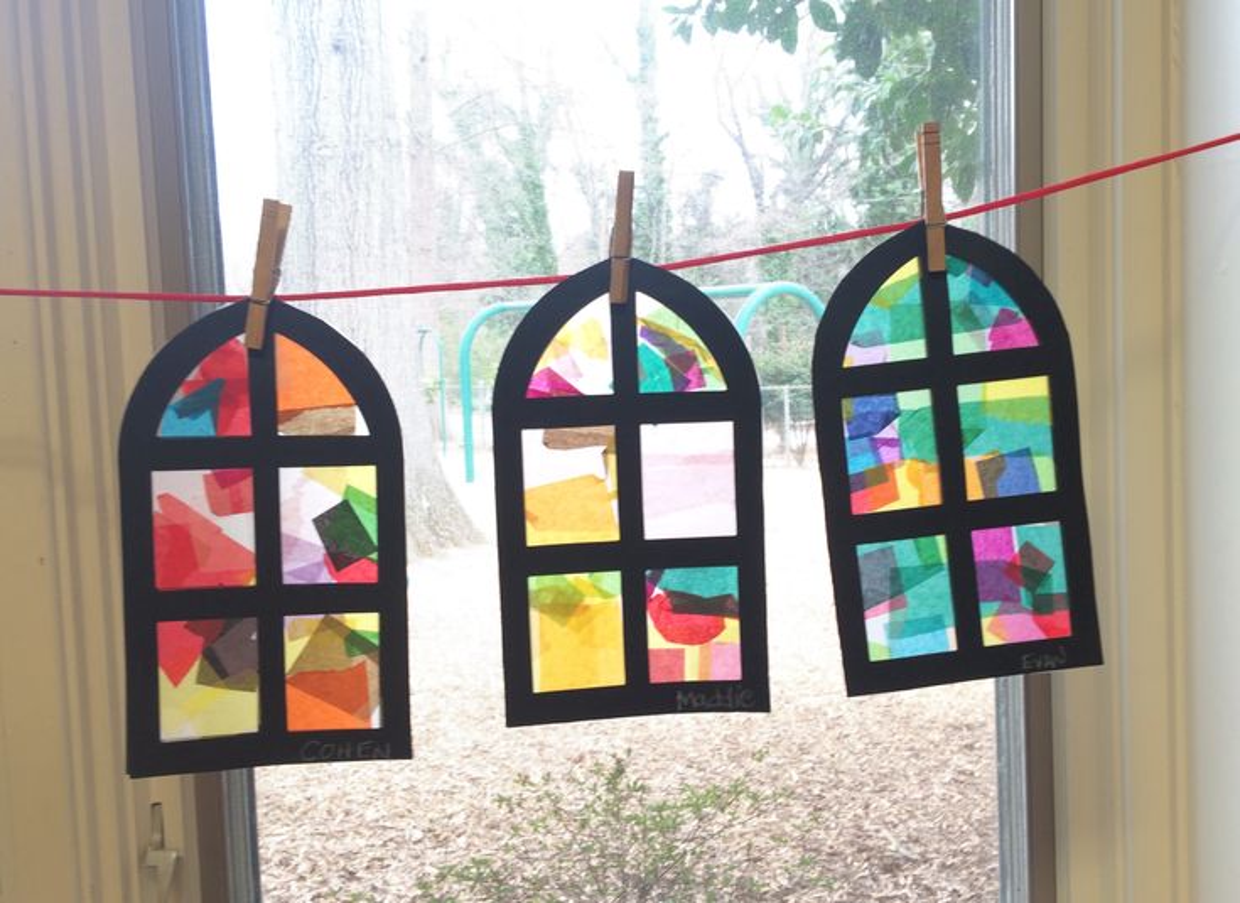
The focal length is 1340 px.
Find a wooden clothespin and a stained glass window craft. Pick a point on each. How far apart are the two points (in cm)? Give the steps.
Wooden clothespin: at (265, 269), depth: about 70.3 cm
Stained glass window craft: at (262, 552), depth: about 71.3 cm
Gap in the image plane: about 15.0 cm
Depth gap = 71.3 - 70.3 = 1.0 cm
Straight-line distance = sqrt(gap in the image plane^2 + depth gap^2) = sqrt(15.0^2 + 1.0^2) = 15.0 cm
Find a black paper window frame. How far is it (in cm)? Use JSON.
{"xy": [265, 551], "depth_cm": 71.3}
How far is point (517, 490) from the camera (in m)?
0.71
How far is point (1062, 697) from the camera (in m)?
0.89
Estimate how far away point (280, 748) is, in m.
0.72
